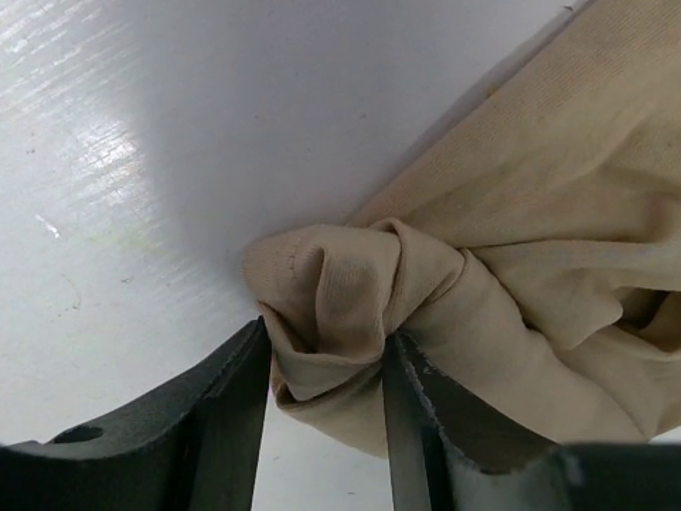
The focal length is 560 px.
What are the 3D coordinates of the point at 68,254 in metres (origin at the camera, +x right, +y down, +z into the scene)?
(-0.066, 0.000, 0.135)

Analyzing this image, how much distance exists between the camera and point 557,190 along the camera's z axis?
0.461 ft

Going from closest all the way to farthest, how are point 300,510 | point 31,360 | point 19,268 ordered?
point 19,268 → point 31,360 → point 300,510

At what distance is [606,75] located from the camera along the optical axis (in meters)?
0.121

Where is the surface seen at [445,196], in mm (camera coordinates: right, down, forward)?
(26, -15, 139)

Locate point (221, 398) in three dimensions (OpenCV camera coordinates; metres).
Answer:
(-0.020, 0.024, 0.093)

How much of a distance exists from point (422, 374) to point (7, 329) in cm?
11.2

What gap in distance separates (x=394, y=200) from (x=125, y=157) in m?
0.063

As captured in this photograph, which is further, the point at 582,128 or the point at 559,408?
the point at 559,408

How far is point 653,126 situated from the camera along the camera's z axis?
13.4 cm

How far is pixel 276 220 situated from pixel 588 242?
0.081 m

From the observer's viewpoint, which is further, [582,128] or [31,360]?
[31,360]

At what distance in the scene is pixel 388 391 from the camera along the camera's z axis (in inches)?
5.16

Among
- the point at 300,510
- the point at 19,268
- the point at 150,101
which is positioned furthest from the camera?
the point at 300,510

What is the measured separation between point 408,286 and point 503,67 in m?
0.055

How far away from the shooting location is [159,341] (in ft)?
0.526

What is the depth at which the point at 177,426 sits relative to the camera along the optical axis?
0.255 ft

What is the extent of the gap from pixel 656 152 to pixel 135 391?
0.163 metres

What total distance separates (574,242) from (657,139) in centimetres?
3.2

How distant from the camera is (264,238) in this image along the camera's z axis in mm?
143

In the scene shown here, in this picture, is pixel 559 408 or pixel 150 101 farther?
pixel 559 408

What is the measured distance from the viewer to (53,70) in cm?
10.7

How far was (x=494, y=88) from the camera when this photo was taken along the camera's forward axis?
127 mm
